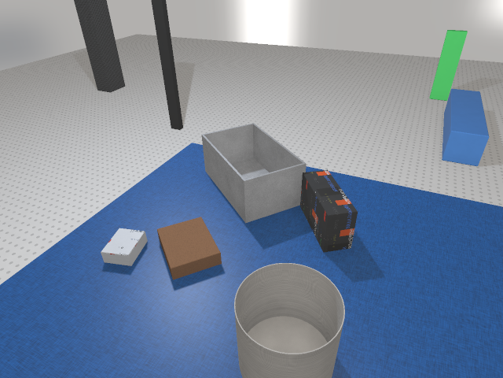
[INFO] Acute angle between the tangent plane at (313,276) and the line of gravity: 0 degrees
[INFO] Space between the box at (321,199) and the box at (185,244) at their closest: 7.8 in
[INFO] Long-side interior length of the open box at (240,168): 9.5 in
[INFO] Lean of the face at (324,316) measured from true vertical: 0 degrees
